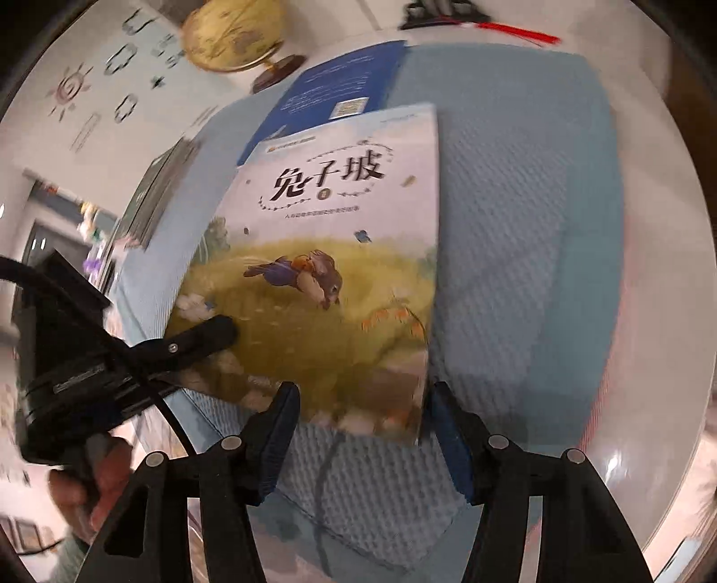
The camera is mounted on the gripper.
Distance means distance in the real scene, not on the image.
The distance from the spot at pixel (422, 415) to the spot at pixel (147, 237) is 21in.
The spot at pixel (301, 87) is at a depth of 11in.
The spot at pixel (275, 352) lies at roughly 6in from the camera.
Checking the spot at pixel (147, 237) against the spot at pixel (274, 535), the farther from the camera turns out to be the spot at pixel (147, 237).
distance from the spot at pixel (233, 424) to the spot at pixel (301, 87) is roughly 16in
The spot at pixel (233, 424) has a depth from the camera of 7in.
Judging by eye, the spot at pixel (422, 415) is 5in from the camera.
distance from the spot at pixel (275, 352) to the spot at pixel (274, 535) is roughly 5in
